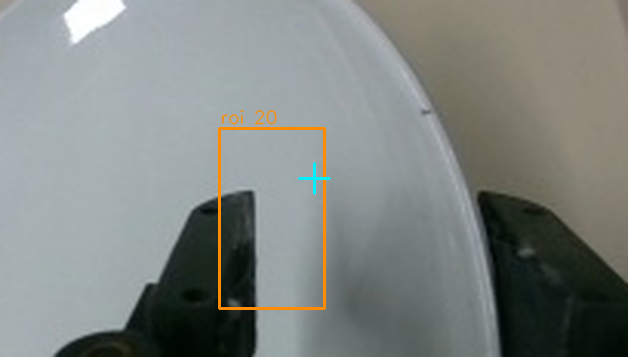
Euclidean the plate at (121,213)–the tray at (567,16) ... 11 cm
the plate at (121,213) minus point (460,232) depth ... 7 cm
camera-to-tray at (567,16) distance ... 14 cm
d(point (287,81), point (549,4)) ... 6 cm
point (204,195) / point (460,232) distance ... 8 cm
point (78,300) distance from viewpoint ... 17 cm
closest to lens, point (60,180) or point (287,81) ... Point (287,81)
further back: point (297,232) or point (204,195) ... Point (204,195)
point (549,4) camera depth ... 14 cm
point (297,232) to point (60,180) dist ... 8 cm
